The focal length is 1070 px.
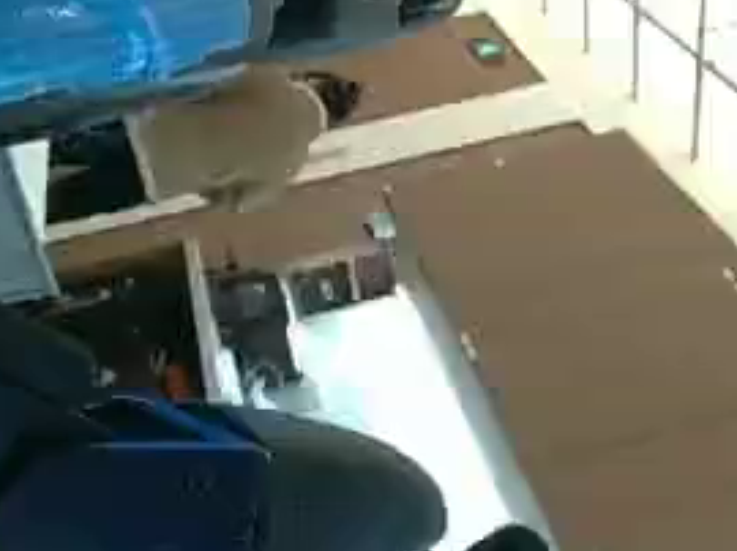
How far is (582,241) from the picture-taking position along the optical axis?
3.306 m

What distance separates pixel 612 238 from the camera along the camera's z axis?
10.826 feet

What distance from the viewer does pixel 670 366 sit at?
2.802m

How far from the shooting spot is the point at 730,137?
3.870 m

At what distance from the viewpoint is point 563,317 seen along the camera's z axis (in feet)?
9.913

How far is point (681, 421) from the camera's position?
2641 mm
